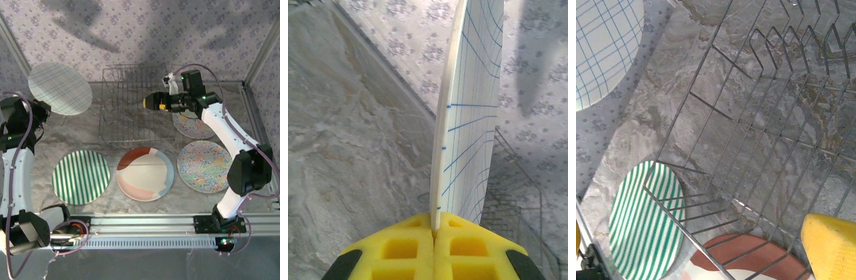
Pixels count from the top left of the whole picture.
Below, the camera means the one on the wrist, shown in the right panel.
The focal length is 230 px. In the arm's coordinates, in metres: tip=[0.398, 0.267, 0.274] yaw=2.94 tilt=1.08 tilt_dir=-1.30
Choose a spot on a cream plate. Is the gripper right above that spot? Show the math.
Cream plate: at (746, 262)
Spot straight below the gripper: (831, 240)
Error right in the picture ≈ -0.114 m
Error up in the picture ≈ -0.023 m
Picture right, in the arm's axes = (cos(yaw), sin(yaw)) = (cos(2.94), sin(2.94)) = (-0.980, 0.200)
Picture up, in the arm's axes = (-sin(yaw), cos(yaw)) = (-0.200, -0.980)
Move = error right · picture right + error up · picture up = -0.114 · (-0.980, 0.200) + (-0.023) · (-0.200, -0.980) = (0.116, 0.000) m
New position = tip + move = (0.398, 0.267) + (0.116, 0.000) = (0.514, 0.267) m
Length of the move = √(0.116² + 0.000²) = 0.116 m
Lined up (within 0.02 m)? 0.116 ≥ 0.02, so no
